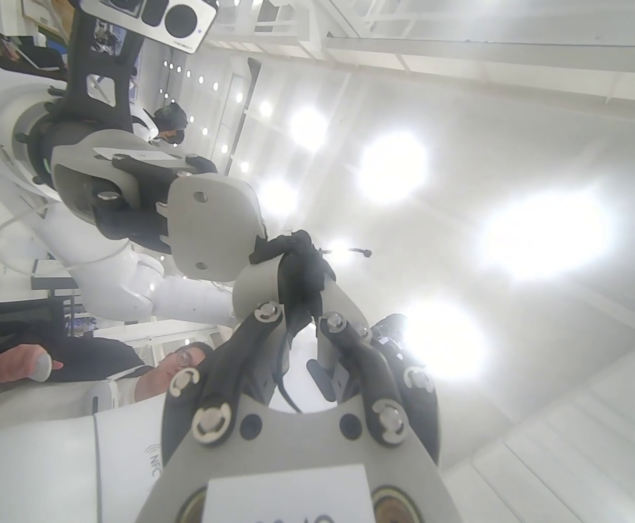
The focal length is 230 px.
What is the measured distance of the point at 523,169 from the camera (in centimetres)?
379.5

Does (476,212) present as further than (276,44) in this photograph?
No

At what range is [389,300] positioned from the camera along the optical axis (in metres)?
4.55

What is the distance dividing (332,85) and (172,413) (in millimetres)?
5827

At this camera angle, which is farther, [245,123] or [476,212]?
[245,123]

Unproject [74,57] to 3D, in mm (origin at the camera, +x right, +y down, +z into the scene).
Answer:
(-137, -115, 123)

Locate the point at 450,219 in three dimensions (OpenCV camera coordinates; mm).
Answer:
(2300, -733, 4164)

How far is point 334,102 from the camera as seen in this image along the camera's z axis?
4.66 meters

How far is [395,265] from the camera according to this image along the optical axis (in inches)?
176.02

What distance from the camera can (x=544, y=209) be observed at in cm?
377.1

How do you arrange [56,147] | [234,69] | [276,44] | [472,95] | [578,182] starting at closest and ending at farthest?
[56,147] → [578,182] → [472,95] → [276,44] → [234,69]

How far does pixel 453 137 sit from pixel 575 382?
433.2 cm

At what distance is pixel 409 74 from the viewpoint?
4228 millimetres

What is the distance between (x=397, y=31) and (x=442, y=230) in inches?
143.61

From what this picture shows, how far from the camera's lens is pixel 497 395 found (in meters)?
4.18

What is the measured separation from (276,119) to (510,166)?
14.721 feet

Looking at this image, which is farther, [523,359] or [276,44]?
[276,44]

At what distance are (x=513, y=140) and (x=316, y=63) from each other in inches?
152.97

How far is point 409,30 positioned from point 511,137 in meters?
2.57

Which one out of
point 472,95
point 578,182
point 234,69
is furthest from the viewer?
point 234,69

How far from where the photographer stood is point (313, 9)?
4.03m

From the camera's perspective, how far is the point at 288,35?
4.50 metres

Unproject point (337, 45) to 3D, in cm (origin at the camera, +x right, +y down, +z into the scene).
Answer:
(35.3, -405.2, 436.9)
